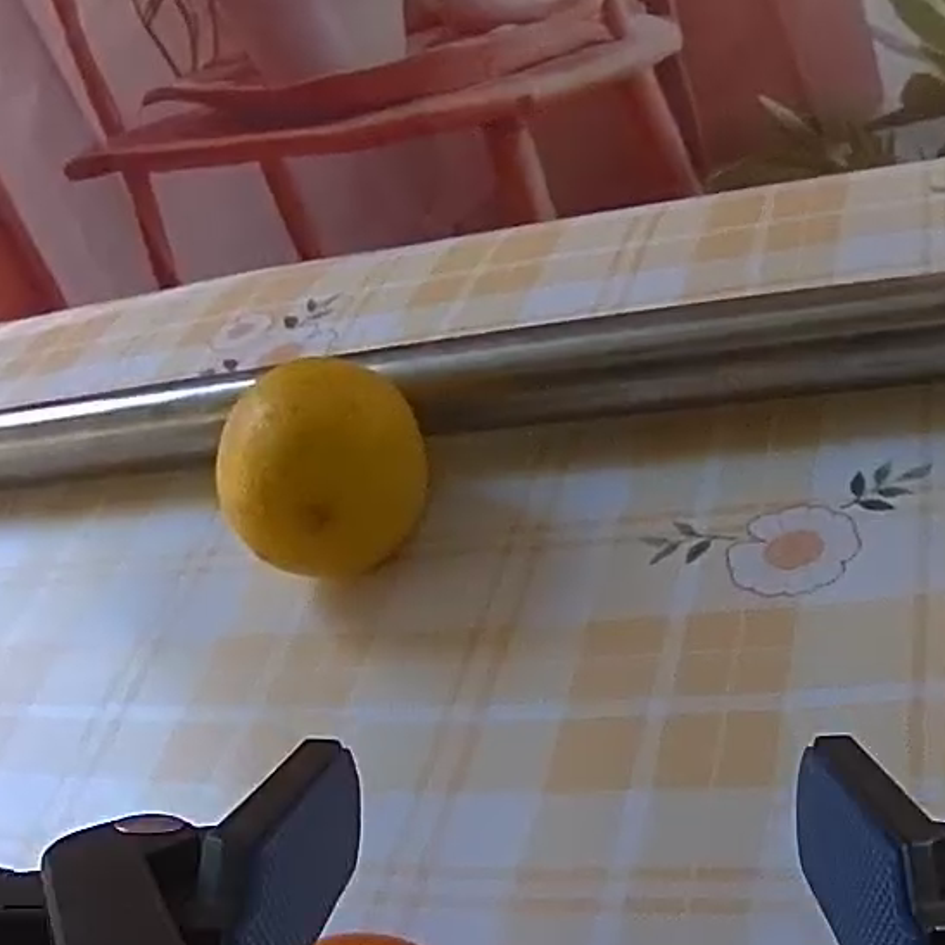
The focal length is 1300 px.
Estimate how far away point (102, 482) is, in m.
0.419
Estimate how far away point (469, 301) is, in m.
0.443
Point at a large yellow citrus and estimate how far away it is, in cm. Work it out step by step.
Location: (323, 450)
Edges: (322, 358), (322, 577)
Apparent size = 577 - 358 = 219 px
Real size ≈ 5.6 cm
Depth = focal length × real size / apparent size = 1300 × 5.6 / 219 = 33.2 cm
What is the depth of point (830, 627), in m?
0.271
